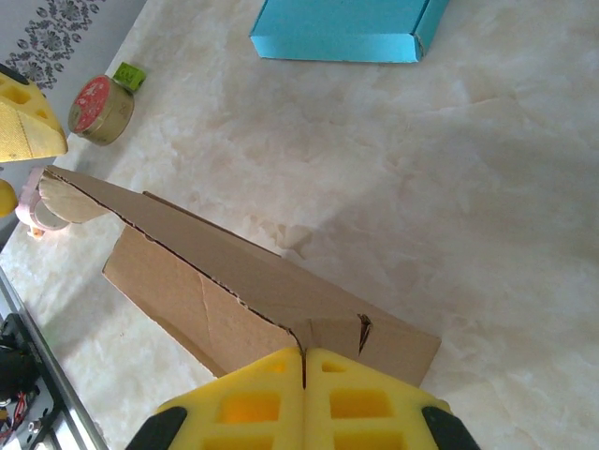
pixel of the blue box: (347, 28)
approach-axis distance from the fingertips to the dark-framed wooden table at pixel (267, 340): no dark-framed wooden table in view
